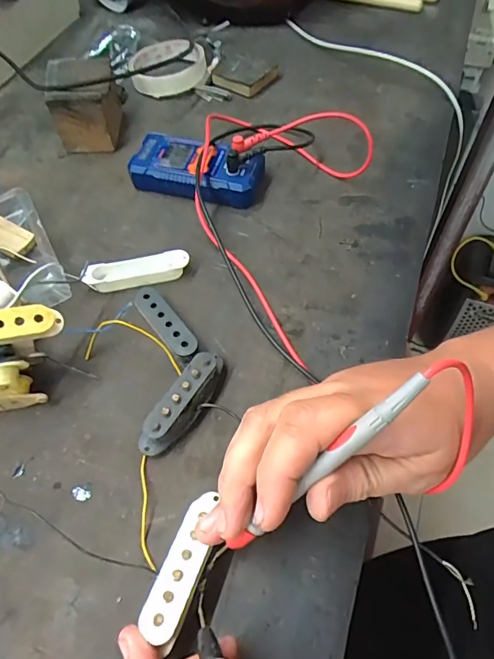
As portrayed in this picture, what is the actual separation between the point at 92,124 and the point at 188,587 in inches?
15.25

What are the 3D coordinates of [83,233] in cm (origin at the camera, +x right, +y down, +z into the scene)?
(-14.1, -8.3, 38.0)

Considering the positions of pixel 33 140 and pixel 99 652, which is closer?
pixel 99 652

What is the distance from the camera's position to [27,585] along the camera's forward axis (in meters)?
0.240

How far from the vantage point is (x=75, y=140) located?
41.9cm

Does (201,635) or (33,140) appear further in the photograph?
(33,140)

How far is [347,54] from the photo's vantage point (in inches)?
19.75

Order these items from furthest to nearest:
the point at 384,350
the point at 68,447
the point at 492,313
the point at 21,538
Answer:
the point at 492,313 → the point at 384,350 → the point at 68,447 → the point at 21,538

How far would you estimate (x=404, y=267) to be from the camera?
0.356m

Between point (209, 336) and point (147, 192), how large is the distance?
0.165 metres

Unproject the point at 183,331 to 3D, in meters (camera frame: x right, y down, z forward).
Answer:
(-0.044, 0.001, 0.308)

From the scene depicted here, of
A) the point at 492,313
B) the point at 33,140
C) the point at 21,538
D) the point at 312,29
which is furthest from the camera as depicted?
the point at 492,313

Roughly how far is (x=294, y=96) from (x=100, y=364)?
355mm

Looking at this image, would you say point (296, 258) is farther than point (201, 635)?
Yes

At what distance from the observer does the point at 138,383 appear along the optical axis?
0.303m

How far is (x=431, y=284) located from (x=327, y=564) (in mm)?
900

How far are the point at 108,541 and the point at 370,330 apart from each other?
0.720 feet

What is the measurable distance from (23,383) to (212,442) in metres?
0.129

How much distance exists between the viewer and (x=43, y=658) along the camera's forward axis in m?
0.223

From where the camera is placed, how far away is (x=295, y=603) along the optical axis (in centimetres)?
23.6

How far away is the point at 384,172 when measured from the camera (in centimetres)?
41.7

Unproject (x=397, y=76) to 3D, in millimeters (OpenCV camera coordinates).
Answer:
(162, -272, 476)

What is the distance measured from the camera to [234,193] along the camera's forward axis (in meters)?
0.377
